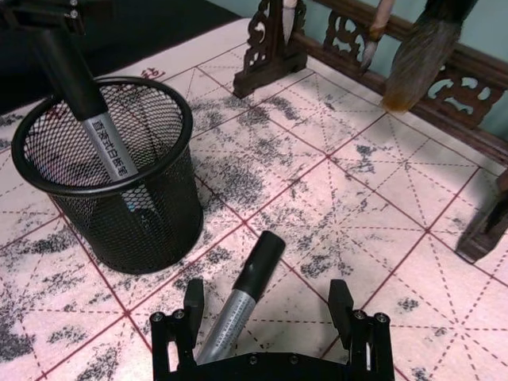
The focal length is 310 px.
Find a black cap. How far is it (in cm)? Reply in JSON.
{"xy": [255, 277], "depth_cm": 19.8}
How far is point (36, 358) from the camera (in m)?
0.181
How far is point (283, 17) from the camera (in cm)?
27.5
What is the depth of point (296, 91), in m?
0.343
